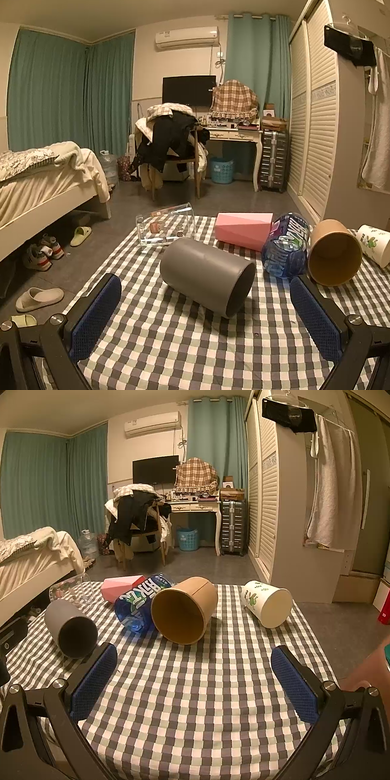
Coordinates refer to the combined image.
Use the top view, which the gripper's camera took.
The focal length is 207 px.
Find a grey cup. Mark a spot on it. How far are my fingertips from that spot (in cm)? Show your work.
Where the fingertips would meet: at (204, 271), depth ≈ 13.1 cm
Grey cup: at (208, 276), depth ≈ 20.6 cm
Ahead = object depth - fingertip depth = 20.6 - 13.1 = 7.5 cm
Right of the fingertips ≈ 0.3 cm
Down from the fingertips ≈ 2.6 cm
Total distance = √(ahead² + right² + down²) = √(7.5² + 0.3² + 2.6²) = 7.9 cm
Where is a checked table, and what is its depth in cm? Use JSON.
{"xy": [179, 357], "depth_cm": 16.8}
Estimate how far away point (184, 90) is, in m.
2.365
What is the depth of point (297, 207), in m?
1.886
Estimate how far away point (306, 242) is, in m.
0.271
